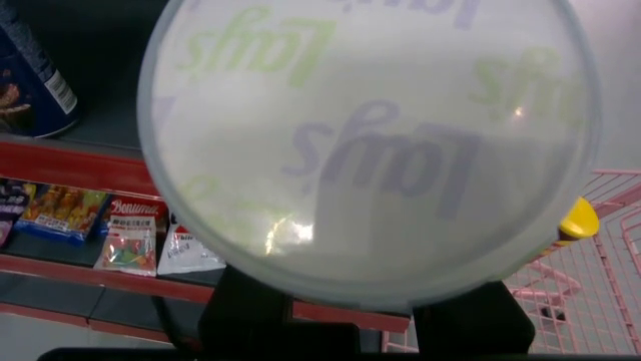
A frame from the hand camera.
Find the depth of the spot at x=40, y=234. (in centimeters) Answer in a sentence.
=> It's about 69.5 cm away.
Along the camera's viewing axis, how much farther is the spot at x=162, y=252 than the spot at x=109, y=104? (in centimeters) Answer in a sentence.
=> My estimate is 33.9 cm.
What's the camera depth reading for the spot at x=126, y=256? (in centimeters) Tell me briefly.
=> 67.2 cm.
Determine whether the spot at x=146, y=257 or the spot at x=16, y=132 is closer to the camera. Answer in a sentence.
=> The nearer one is the spot at x=16, y=132.
I need to know if the spot at x=209, y=272 is closer than 30 cm to the camera.
=> no
How far apart, point to point, are the spot at x=16, y=132 and the spot at x=126, y=256? (in centimeters) Tell me briefly.
=> Best guess: 44.1 cm.
